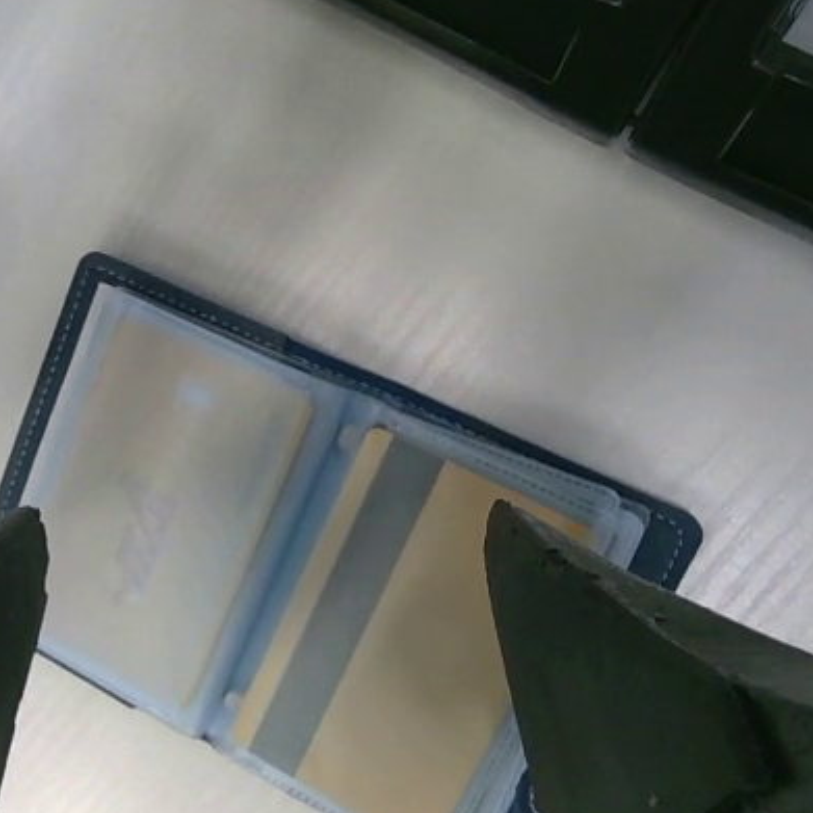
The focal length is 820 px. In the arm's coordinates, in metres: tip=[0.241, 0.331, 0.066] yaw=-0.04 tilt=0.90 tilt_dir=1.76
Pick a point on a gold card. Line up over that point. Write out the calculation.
Gold card: pixel (379, 699)
Going straight down, the gripper lands at: (322, 498)
Gap right in the image ~ 0.014 m
Gap up in the image ~ -0.046 m
Image right, in the arm's axes = (cos(yaw), sin(yaw)) = (cos(-0.04), sin(-0.04)) = (0.999, -0.040)
Image up, in the arm's axes = (-sin(yaw), cos(yaw)) = (0.040, 0.999)
Move = gap right * image right + gap up * image up = 0.014 * (0.999, -0.040) + (-0.046) * (0.040, 0.999) = (0.012, -0.047) m
Target = tip + move = (0.241, 0.331) + (0.012, -0.047) = (0.253, 0.284) m
Distance to move = sqrt(0.012**2 + (-0.047)**2) = 0.049 m
Lined up before moving (within 0.02 m)? 0.049 >= 0.02, so no
